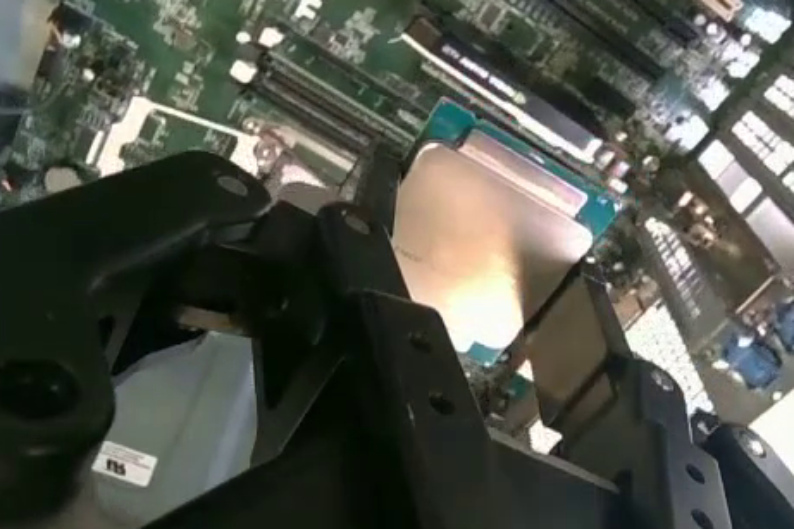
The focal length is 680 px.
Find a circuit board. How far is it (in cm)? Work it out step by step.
Pixel: (233, 16)
Edges: (55, 15), (758, 15)
Span in pixels = 758 − 55 = 703 px
Actual span ≈ 31.5 cm
Distance = focal length × actual span ÷ span in pixels = 680 × 31.5 ÷ 703 = 30.5 cm
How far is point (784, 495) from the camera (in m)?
0.10
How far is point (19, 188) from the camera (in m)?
0.35
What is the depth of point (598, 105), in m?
0.33
